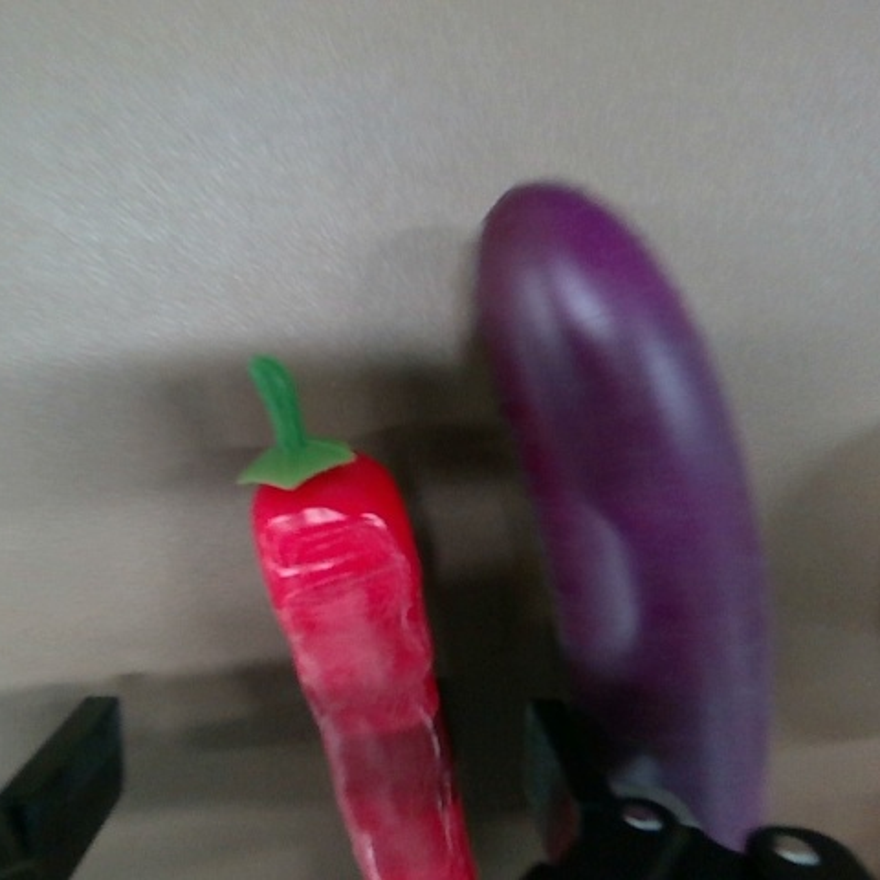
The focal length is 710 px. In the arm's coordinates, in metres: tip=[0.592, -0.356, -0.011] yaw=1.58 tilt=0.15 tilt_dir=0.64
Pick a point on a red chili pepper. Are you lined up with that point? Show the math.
Red chili pepper: pixel (356, 681)
Going straight down, the gripper lands at: (325, 716)
Error right in the picture ≈ 0.006 m
Error up in the picture ≈ 0.021 m
Picture right, in the arm's axes = (cos(yaw), sin(yaw)) = (cos(1.58), sin(1.58)) = (-0.009, 1.000)
Picture up, in the arm's axes = (-sin(yaw), cos(yaw)) = (-1.000, -0.009)
Move = error right × picture right + error up × picture up = 0.006 × (-0.009, 1.000) + 0.021 × (-1.000, -0.009) = (-0.021, 0.006) m
Goal = tip + move = (0.592, -0.356) + (-0.021, 0.006) = (0.571, -0.350) m
Length of the move = √((-0.021)² + 0.006²) = 0.022 m
Lined up (within 0.02 m)? 0.022 ≥ 0.02, so no
